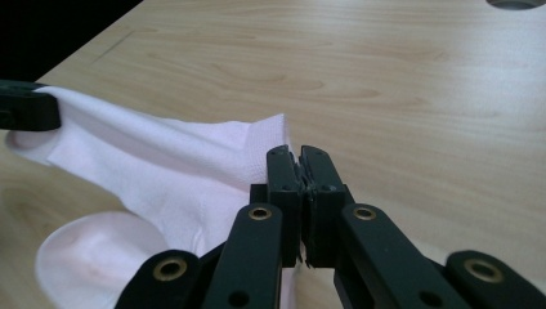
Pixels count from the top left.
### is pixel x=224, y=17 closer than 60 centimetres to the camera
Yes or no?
Yes.

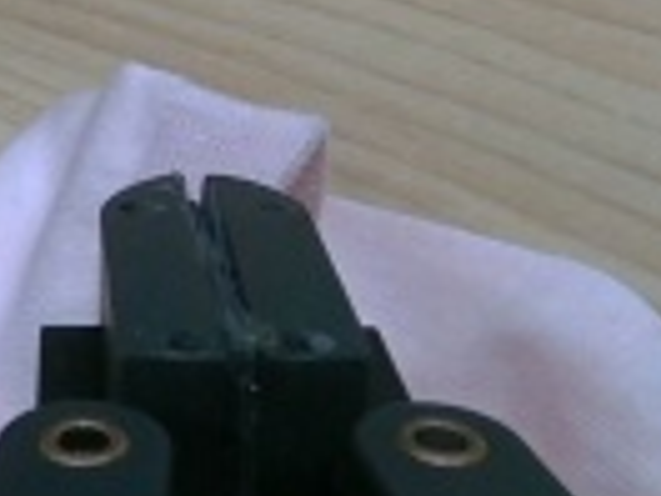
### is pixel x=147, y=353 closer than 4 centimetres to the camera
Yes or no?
No.

